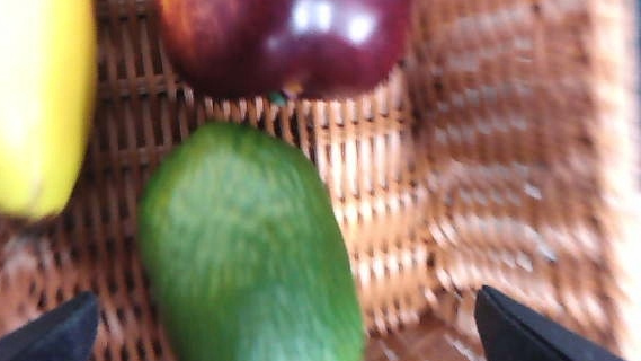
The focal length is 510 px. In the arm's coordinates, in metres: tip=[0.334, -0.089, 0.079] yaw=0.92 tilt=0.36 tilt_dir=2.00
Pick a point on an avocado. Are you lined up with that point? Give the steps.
Avocado: at (252, 274)
Going straight down, the gripper lands at: (293, 303)
Offset right in the image ≈ -0.010 m
Offset up in the image ≈ 0.008 m
Image right, in the arm's axes = (cos(yaw), sin(yaw)) = (cos(0.92), sin(0.92)) = (0.606, 0.796)
Image up, in the arm's axes = (-sin(yaw), cos(yaw)) = (-0.796, 0.606)
Move = offset right · image right + offset up · image up = -0.010 · (0.606, 0.796) + 0.008 · (-0.796, 0.606) = (-0.012, -0.003) m
Target = tip + move = (0.334, -0.089) + (-0.012, -0.003) = (0.322, -0.092) m
Distance to move = √((-0.012)² + (-0.003)²) = 0.012 m
Lined up (within 0.02 m)? 0.012 < 0.02, so yes
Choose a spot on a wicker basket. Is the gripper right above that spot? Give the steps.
Wicker basket: at (506, 134)
Going straight down, the gripper lands at: (293, 303)
Offset right in the image ≈ 0.067 m
Offset up in the image ≈ 0.041 m
Image right, in the arm's axes = (cos(yaw), sin(yaw)) = (cos(0.92), sin(0.92)) = (0.606, 0.796)
Image up, in the arm's axes = (-sin(yaw), cos(yaw)) = (-0.796, 0.606)
Move = offset right · image right + offset up · image up = 0.067 · (0.606, 0.796) + 0.041 · (-0.796, 0.606) = (0.008, 0.078) m
Target = tip + move = (0.334, -0.089) + (0.008, 0.078) = (0.342, -0.011) m
Distance to move = √(0.008² + 0.078²) = 0.078 m
Lined up (within 0.02 m)? 0.078 ≥ 0.02, so no
